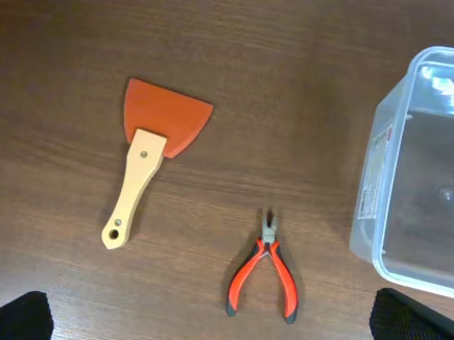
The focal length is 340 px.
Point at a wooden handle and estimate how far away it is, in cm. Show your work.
Position in the image: (146, 147)
Endpoints: (114, 247), (152, 133)
Size in pixels = √((152 − 114)² + (247 − 133)²) = 120 px
Actual size ≈ 12.5 cm
Distance = focal length × actual size ÷ size in pixels = 340 × 12.5 ÷ 120 = 35.4 cm
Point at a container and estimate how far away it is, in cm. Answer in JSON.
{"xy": [450, 222], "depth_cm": 34.1}
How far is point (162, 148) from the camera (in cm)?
35.7
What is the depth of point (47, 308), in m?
0.096
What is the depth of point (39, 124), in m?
0.387
